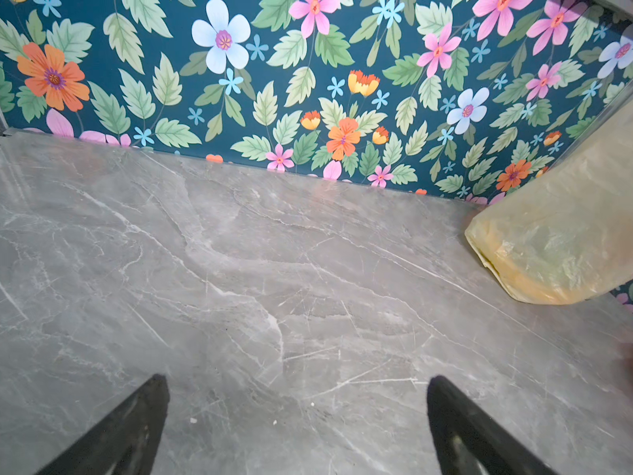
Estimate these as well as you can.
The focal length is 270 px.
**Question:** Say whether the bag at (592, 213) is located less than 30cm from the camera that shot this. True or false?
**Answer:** False.

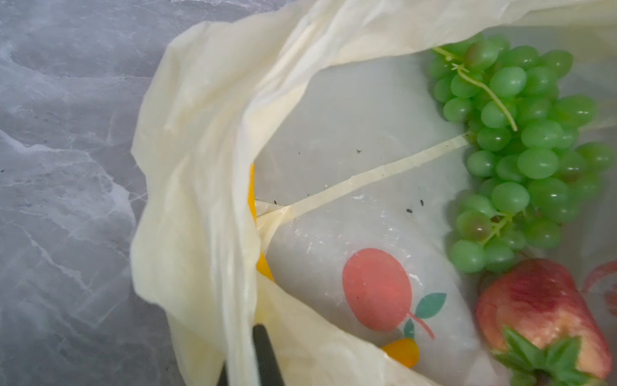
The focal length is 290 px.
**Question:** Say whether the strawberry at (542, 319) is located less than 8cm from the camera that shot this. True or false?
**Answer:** False.

